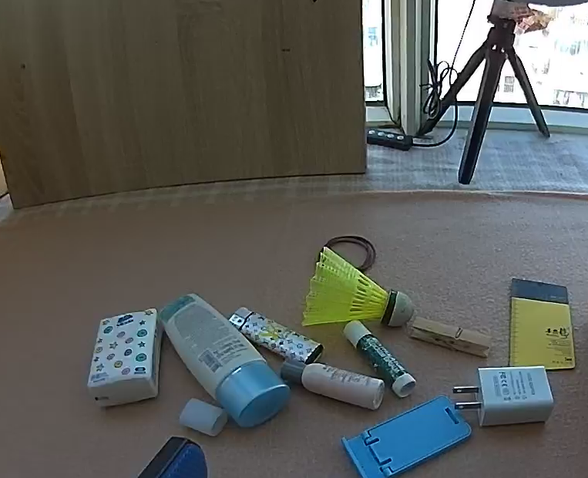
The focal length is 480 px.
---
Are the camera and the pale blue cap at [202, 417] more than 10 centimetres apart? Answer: yes
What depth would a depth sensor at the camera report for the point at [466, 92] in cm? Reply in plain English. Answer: The image puts the point at [466, 92] at a depth of 64.1 centimetres.
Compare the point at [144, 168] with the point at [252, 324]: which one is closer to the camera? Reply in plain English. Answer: Between the point at [144, 168] and the point at [252, 324], the one closer to the camera is the point at [252, 324].
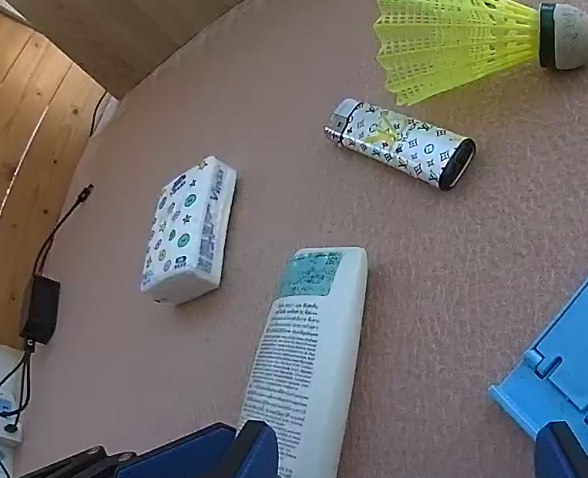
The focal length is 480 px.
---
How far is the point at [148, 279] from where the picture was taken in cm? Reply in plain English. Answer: The point at [148, 279] sits 26.3 centimetres from the camera.
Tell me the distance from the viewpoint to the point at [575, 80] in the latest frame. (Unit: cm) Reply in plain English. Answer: The distance between the camera and the point at [575, 80] in the latest frame comes out to 15.2 centimetres.
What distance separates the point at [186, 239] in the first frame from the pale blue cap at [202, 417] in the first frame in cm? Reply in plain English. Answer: From the point at [186, 239] in the first frame to the pale blue cap at [202, 417] in the first frame it is 23.5 centimetres.
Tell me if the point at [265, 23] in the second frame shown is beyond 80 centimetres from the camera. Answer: no
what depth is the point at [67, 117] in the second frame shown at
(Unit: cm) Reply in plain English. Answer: The point at [67, 117] in the second frame shown has a depth from the camera of 67.6 centimetres.
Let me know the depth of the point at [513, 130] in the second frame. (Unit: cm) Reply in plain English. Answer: In camera coordinates, the point at [513, 130] in the second frame has a depth of 16.4 centimetres.
